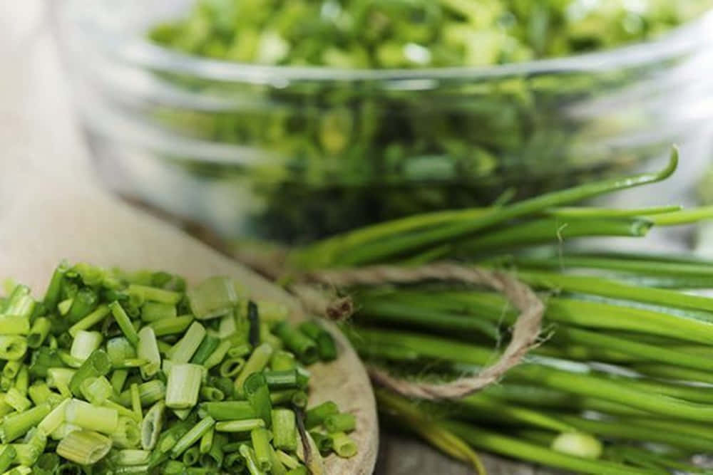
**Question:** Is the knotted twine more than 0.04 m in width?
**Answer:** no

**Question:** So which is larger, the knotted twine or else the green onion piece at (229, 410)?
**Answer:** knotted twine

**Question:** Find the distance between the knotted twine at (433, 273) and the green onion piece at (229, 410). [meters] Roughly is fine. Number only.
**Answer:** 0.06

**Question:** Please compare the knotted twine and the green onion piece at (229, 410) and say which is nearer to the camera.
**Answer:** green onion piece

